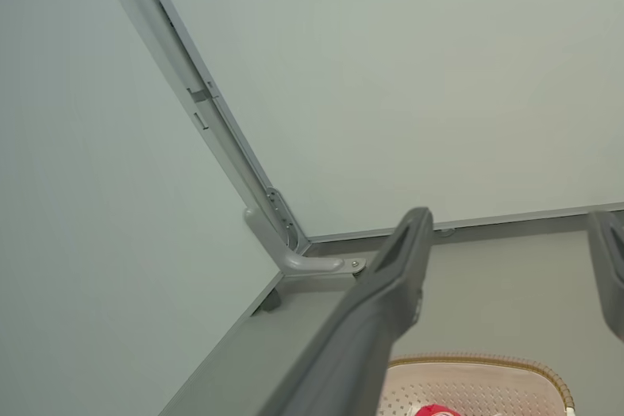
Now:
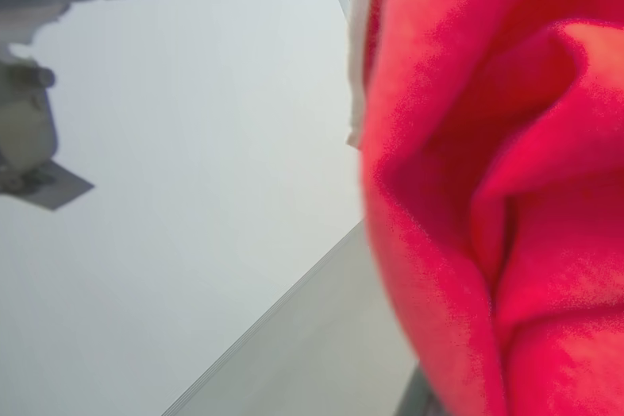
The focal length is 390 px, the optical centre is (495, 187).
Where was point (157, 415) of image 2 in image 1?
out of view
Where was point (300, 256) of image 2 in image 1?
[167, 384]
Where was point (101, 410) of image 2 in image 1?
out of view
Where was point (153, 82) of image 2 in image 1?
out of view
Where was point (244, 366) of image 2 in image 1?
out of view
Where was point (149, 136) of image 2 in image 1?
out of view
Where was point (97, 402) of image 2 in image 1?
out of view
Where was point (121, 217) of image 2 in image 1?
out of view
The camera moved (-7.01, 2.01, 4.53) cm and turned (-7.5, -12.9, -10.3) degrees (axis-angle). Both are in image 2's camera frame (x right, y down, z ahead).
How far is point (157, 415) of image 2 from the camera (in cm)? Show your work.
Match in image 1: out of view, so can't triangulate
Depth by eye ~ 55.5 cm
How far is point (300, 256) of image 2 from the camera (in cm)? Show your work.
Match in image 1: (167, 384)
Lens distortion: too large to triangulate
Depth by eye ~ 73.7 cm
